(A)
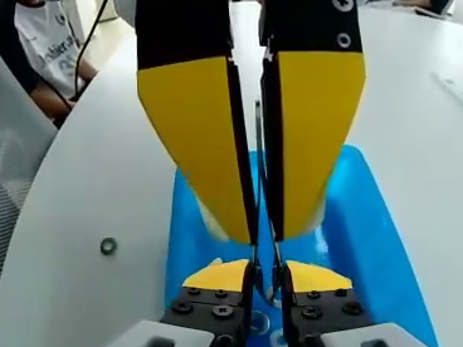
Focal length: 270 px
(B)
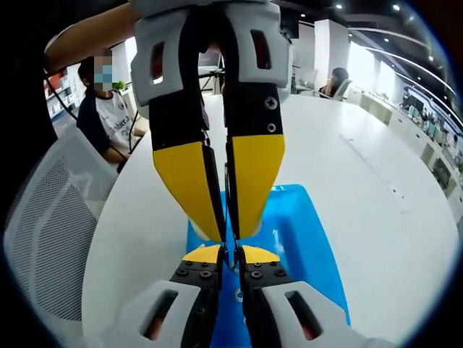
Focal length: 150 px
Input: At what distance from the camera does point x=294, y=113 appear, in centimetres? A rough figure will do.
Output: 46 centimeters
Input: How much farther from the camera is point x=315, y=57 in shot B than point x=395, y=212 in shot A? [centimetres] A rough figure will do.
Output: 242 centimeters
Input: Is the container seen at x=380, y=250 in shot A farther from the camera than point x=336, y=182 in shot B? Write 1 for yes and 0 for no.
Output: 0
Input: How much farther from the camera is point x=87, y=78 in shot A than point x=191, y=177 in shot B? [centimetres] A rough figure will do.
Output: 74 centimeters
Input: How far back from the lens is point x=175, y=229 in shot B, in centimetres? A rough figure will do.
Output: 18 centimeters
